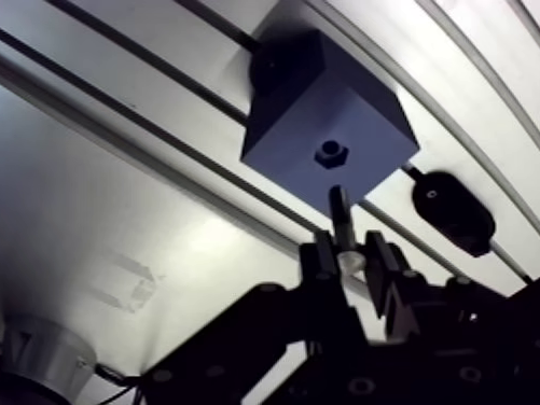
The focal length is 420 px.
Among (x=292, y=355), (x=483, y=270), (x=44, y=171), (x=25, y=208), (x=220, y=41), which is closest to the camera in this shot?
(x=220, y=41)

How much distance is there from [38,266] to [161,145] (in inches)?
9.03

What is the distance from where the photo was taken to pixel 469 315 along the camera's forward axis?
117 millimetres

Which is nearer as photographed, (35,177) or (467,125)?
(467,125)

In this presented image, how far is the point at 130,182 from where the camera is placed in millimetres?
325

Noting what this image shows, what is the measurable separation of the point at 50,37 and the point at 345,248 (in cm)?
25.2

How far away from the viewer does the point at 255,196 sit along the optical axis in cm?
34.8

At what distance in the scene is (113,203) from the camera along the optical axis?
1.117ft

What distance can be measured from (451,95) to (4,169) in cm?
38.0

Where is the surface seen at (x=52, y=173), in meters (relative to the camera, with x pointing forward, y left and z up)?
(0.322, 0.188, 0.025)

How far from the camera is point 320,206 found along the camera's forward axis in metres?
0.254

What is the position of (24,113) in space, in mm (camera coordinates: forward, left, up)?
(282, 196, 71)

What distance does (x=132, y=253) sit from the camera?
38.3cm

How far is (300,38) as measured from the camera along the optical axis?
25.4 centimetres

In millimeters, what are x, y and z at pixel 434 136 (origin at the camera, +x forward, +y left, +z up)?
(296, -126, 51)

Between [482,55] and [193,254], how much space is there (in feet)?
0.976

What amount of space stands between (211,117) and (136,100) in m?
0.058

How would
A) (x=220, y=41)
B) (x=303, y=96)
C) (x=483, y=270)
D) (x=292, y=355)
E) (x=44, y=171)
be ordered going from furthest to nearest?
1. (x=292, y=355)
2. (x=483, y=270)
3. (x=44, y=171)
4. (x=220, y=41)
5. (x=303, y=96)

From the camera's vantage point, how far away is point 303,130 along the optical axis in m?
0.221

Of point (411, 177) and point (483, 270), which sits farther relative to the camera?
point (483, 270)

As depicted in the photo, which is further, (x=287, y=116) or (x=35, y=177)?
(x=35, y=177)

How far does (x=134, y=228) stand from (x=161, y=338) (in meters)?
0.193

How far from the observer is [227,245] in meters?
0.369
